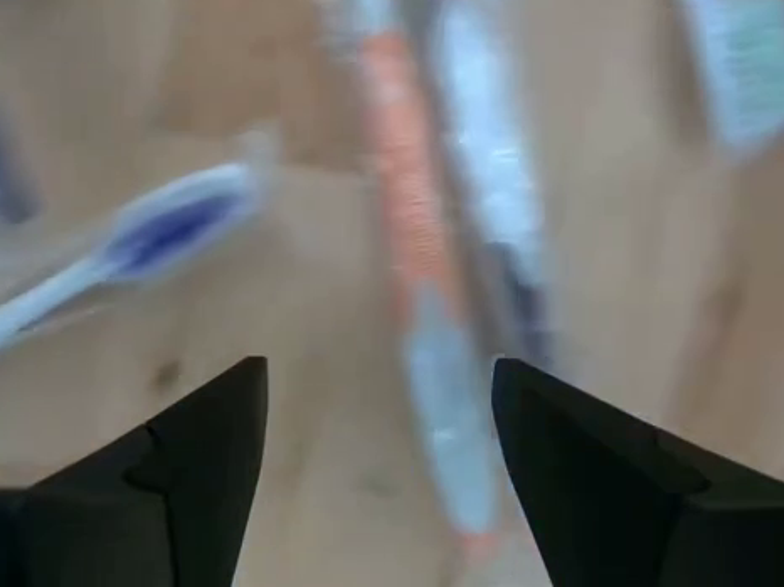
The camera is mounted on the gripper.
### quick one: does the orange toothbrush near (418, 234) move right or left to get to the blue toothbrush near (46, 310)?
left

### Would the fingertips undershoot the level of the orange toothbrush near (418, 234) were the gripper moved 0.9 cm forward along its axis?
Yes

